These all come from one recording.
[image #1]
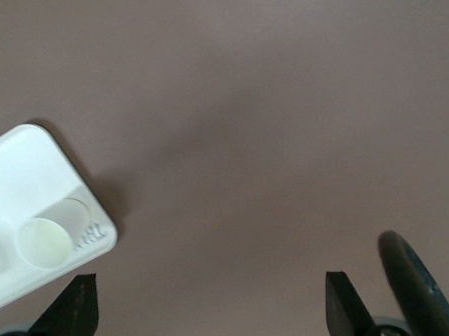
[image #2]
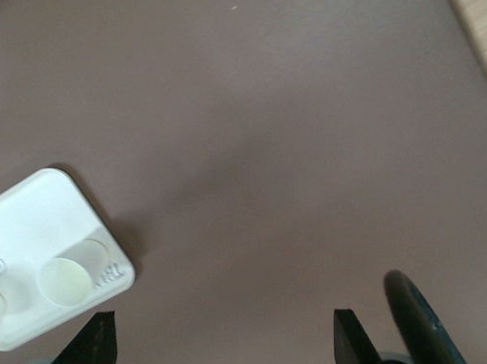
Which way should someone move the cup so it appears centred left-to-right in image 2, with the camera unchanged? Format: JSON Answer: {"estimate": "right"}
